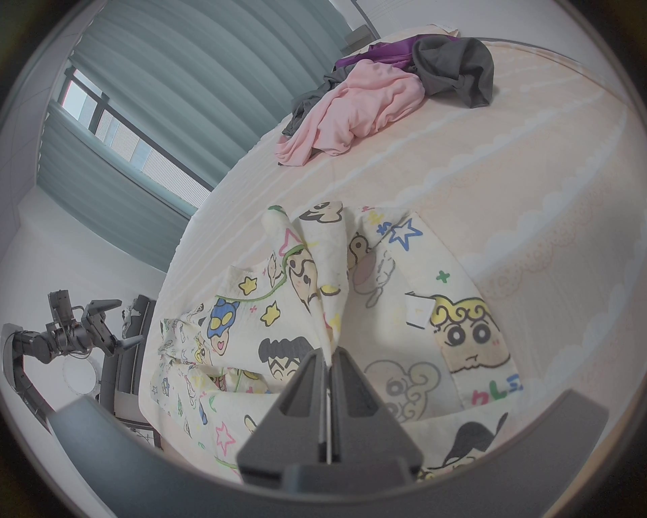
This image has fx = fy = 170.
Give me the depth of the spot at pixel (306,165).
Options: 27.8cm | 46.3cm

27.8cm

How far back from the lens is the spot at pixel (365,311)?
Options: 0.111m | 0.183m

0.111m

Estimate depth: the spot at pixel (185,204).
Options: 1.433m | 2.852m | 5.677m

1.433m

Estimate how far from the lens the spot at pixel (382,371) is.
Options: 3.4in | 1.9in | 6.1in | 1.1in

3.4in

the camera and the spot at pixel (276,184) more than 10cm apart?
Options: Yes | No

Yes

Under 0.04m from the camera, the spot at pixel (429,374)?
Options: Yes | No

No

